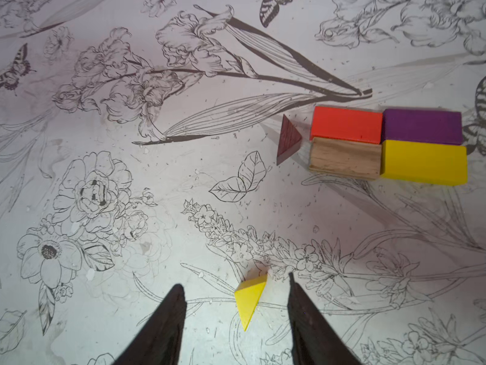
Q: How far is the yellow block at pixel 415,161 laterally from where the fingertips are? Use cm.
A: right by 15.6 cm
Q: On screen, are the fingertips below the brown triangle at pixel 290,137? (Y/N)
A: Y
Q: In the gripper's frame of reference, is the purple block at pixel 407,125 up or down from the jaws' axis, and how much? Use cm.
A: up by 4.6 cm
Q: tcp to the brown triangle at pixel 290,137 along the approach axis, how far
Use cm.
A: 12.4 cm
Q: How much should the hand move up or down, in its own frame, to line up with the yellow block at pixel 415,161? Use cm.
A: up by 2.1 cm
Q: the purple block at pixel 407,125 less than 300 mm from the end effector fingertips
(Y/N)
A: Y
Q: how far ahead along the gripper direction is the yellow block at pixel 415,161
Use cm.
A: 10.5 cm
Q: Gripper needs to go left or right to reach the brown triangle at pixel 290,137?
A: right
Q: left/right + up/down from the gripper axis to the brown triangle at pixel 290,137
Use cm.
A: right by 4.9 cm; up by 3.5 cm
